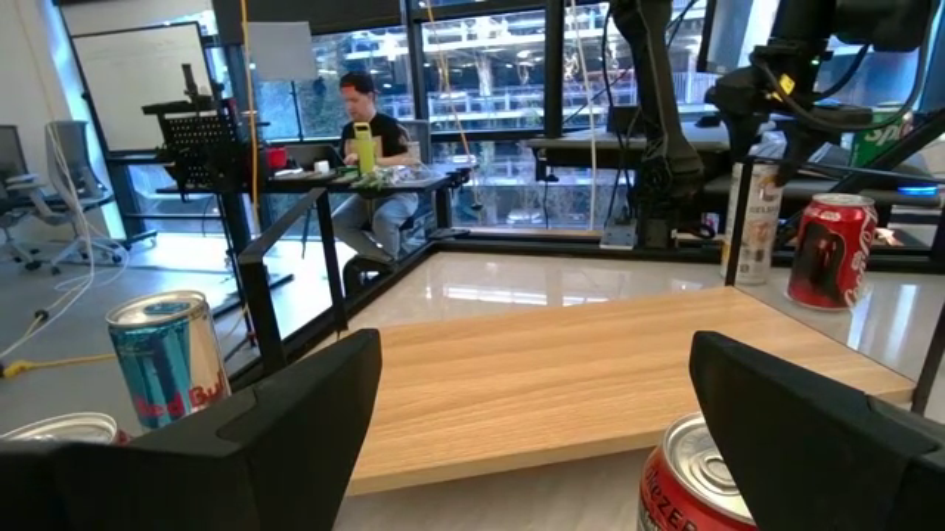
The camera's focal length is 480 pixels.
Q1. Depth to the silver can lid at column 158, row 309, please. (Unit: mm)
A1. 288 millimeters

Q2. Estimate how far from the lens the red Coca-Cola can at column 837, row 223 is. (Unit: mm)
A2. 499 millimeters

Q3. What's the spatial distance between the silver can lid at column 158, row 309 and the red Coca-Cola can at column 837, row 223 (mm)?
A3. 615 millimeters

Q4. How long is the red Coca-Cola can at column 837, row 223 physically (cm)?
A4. 12.7 centimeters

